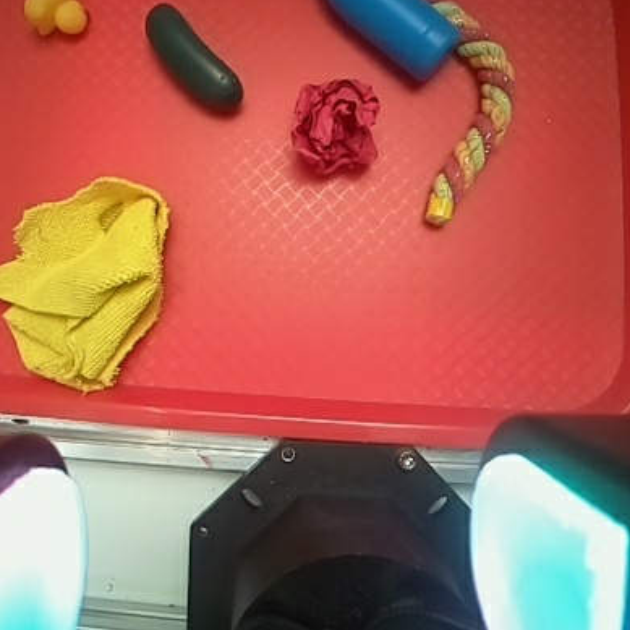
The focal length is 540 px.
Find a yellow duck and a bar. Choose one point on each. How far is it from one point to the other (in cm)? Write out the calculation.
Yellow duck: pixel (55, 8), depth ~ 29.6 cm
Bar: pixel (191, 55), depth ~ 28.7 cm
Offset in the image plane ~ 8.5 cm
Depth offset = 29.6 - 28.7 = 0.9 cm
Distance = sqrt(offset in the image plane**2 + depth offset**2) = sqrt(8.5**2 + 0.9**2) = 8.5 cm
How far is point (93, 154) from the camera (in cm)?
30.1
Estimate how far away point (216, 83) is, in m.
0.286
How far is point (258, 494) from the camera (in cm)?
26.6
